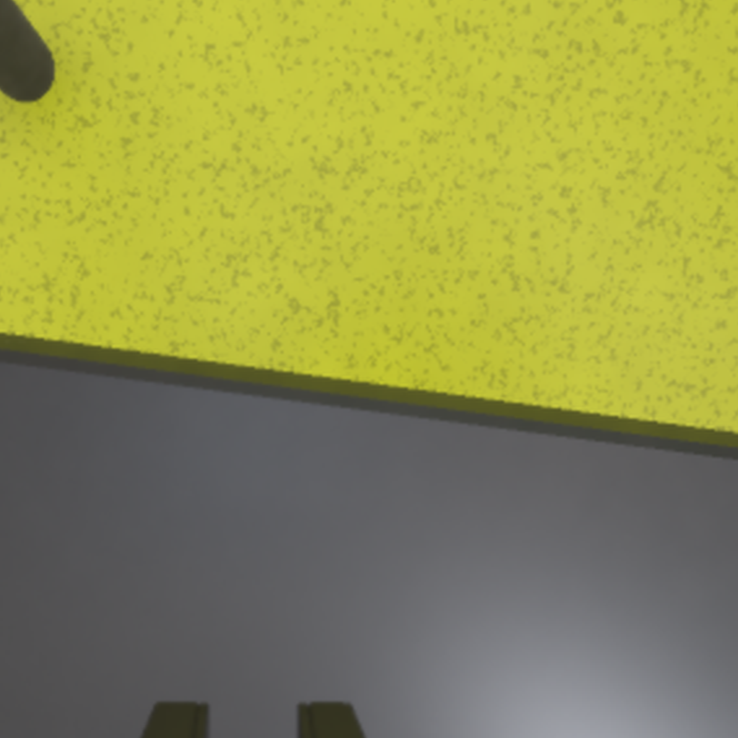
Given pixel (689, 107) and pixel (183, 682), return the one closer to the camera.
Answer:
Pixel (183, 682)
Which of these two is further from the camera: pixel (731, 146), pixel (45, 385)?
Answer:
Pixel (731, 146)
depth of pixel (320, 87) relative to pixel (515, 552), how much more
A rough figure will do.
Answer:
0.91 m
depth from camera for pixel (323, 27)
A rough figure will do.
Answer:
1.03 m
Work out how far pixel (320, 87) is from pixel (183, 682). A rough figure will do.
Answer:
1.02 m
